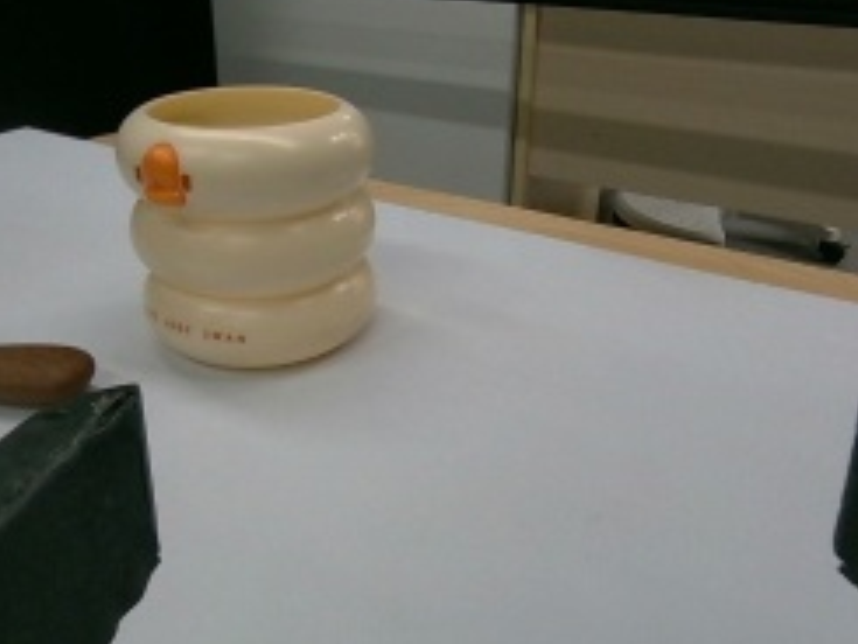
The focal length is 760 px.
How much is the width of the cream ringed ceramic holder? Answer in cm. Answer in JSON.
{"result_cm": 9.6}
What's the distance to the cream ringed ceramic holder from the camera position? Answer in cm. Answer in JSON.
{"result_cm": 27.2}
